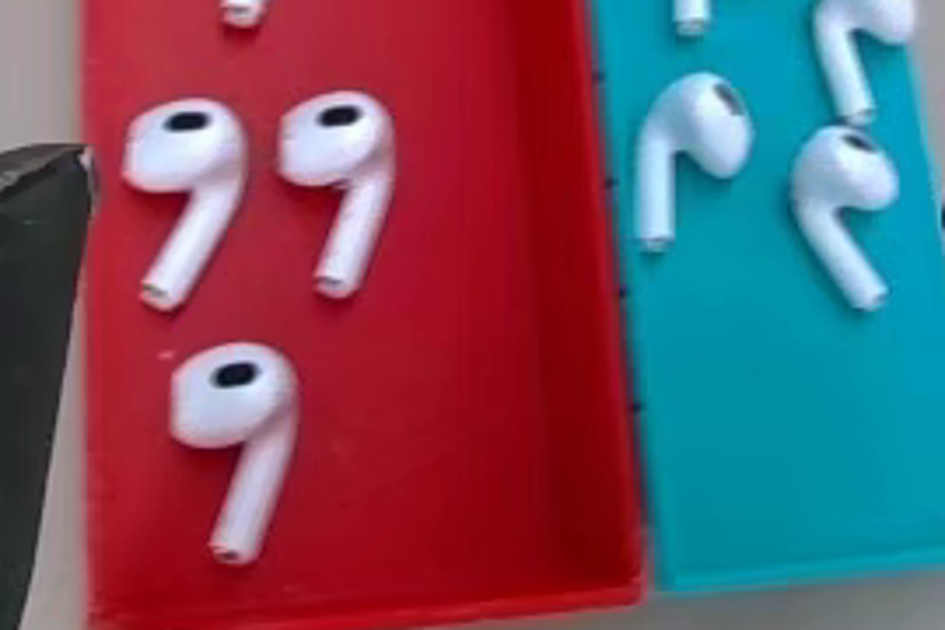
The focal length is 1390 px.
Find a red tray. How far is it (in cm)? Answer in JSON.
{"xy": [463, 484], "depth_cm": 21.1}
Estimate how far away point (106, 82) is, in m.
0.218
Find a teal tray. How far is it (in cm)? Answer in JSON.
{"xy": [806, 421], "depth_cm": 22.6}
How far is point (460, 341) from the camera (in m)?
0.218
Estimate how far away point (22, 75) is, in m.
0.218
